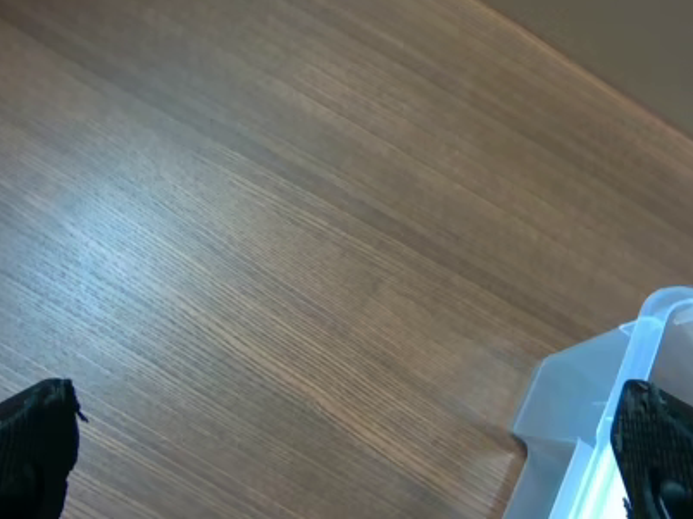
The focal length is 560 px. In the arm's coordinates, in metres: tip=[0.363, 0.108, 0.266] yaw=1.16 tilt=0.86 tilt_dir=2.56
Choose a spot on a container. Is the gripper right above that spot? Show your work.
Container: pixel (690, 347)
Where the gripper would land: (257, 426)
Offset right in the image ≈ 0.225 m
Offset up in the image ≈ 0.042 m
Image right, in the arm's axes = (cos(yaw), sin(yaw)) = (cos(1.16), sin(1.16)) = (0.399, 0.917)
Image up, in the arm's axes = (-sin(yaw), cos(yaw)) = (-0.917, 0.399)
Move = offset right × image right + offset up × image up = 0.225 × (0.399, 0.917) + 0.042 × (-0.917, 0.399) = (0.051, 0.223) m
Target = tip + move = (0.363, 0.108) + (0.051, 0.223) = (0.414, 0.331) m
Length of the move = √(0.051² + 0.223²) = 0.229 m
Lined up (within 0.02 m)? 0.229 ≥ 0.02, so no
